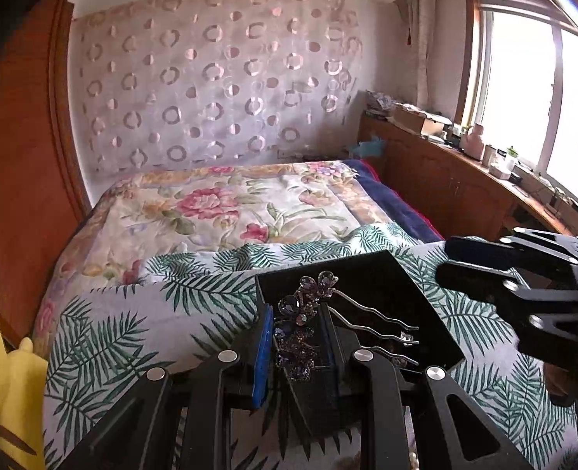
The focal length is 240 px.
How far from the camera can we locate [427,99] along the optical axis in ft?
5.07

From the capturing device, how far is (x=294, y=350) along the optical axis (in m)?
0.12

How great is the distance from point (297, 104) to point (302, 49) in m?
0.48

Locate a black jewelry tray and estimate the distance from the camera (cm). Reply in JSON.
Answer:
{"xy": [388, 273], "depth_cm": 20.7}

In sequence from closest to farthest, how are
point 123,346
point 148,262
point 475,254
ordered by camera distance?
point 475,254
point 123,346
point 148,262

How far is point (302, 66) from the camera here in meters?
1.53

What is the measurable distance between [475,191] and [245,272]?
1.37m

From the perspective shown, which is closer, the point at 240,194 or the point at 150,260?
the point at 150,260

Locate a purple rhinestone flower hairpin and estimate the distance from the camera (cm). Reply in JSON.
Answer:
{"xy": [302, 310], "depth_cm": 12.6}

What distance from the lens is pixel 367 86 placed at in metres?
1.75

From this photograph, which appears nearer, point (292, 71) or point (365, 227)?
point (365, 227)

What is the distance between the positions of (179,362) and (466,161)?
59.87 inches

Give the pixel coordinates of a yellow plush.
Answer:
(7, 389)

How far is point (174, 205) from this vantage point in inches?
35.72

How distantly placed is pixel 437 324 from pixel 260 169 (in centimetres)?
117.4

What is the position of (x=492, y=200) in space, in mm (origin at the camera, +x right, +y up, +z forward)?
(1082, 208, 928)

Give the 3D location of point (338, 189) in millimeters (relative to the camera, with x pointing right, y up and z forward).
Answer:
(228, 212, 1087)

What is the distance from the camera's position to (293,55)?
146.3 cm

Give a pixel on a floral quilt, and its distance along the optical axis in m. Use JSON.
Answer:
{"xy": [226, 208], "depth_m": 0.897}

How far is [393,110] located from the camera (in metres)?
1.60

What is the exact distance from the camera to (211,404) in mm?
52

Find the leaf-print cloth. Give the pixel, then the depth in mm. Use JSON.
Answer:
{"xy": [148, 320], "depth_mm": 198}
